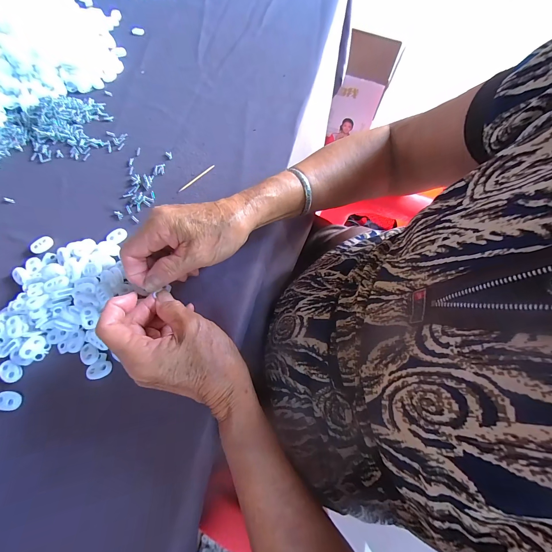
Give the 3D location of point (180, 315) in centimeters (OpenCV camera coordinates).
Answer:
(-8.0, 3.3, 22.3)

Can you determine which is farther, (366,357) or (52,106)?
(52,106)

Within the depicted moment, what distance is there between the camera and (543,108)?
0.17 m

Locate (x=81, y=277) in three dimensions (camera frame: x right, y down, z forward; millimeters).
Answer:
(-203, 2, 279)

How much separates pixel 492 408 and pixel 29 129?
1.852 feet

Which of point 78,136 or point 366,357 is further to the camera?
point 78,136

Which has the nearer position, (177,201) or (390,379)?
(390,379)

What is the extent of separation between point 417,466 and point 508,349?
3.25 inches

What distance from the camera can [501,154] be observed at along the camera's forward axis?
0.588 feet

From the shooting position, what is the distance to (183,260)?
0.23 metres

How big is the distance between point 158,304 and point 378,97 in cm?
93.3

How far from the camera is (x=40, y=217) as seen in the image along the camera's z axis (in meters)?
0.32

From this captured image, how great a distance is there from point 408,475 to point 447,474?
0.03 metres

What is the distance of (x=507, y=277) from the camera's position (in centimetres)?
14.4

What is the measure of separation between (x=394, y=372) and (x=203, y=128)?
1.263 feet

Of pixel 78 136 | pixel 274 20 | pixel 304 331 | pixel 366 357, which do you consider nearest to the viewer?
pixel 366 357

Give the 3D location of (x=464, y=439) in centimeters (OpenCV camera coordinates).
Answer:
(9.2, 8.0, 13.0)

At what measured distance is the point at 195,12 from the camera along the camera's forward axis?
0.49 m

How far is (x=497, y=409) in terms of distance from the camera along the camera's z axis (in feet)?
0.41

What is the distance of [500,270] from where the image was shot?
15.0 cm

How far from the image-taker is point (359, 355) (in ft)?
0.69

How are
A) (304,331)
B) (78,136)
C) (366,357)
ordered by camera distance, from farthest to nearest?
(78,136)
(304,331)
(366,357)

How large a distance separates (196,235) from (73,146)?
28.3cm
